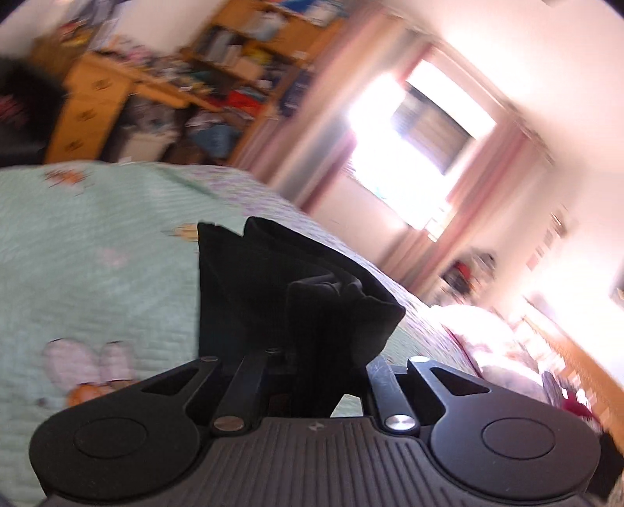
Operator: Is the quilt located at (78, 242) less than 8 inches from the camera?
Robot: No
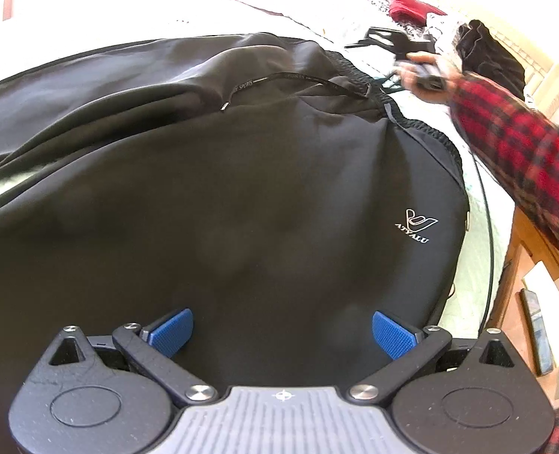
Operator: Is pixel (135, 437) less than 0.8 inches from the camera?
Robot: No
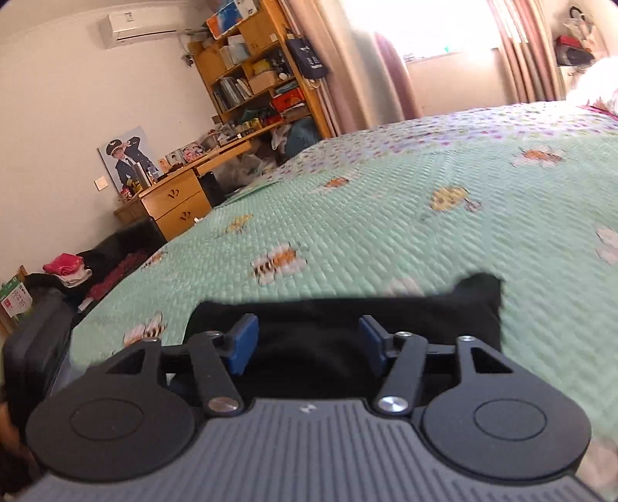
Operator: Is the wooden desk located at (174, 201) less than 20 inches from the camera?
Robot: No
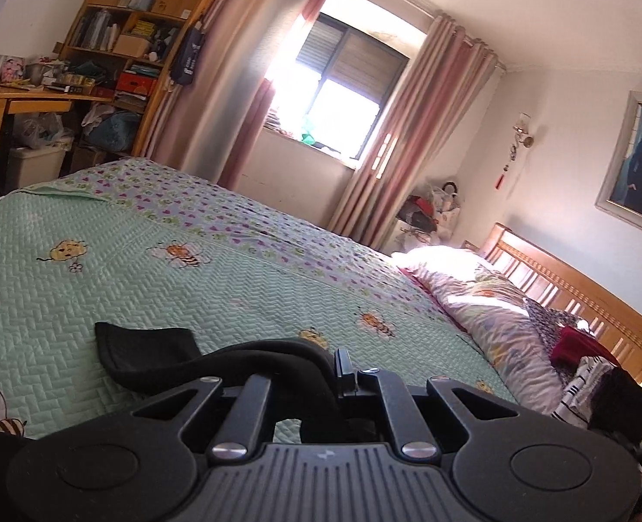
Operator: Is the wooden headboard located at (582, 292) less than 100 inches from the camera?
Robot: Yes
